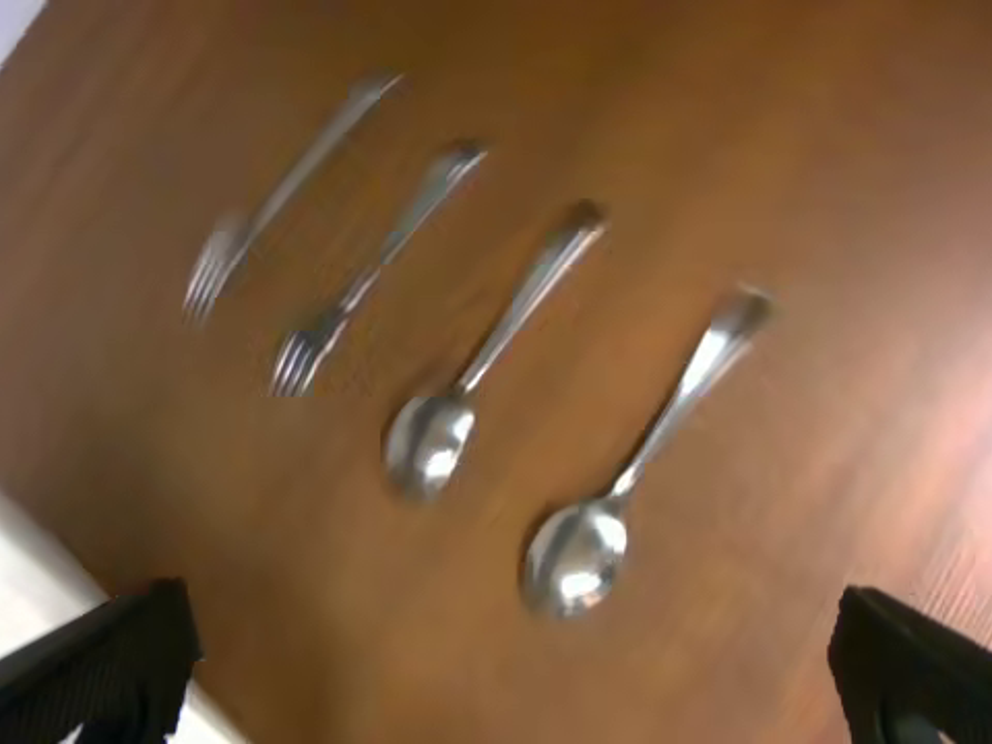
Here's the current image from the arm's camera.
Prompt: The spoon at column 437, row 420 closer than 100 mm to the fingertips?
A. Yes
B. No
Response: B

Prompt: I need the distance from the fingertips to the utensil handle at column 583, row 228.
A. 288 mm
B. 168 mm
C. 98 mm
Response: A

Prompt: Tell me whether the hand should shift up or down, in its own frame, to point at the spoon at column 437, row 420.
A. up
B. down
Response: B

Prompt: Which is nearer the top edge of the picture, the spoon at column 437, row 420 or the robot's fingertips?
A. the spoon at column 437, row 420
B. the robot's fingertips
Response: A

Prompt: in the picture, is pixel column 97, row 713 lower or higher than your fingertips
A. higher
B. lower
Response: B

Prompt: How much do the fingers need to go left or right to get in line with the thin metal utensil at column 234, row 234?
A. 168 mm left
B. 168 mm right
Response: A

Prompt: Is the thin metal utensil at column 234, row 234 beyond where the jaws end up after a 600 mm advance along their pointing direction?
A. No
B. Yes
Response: A

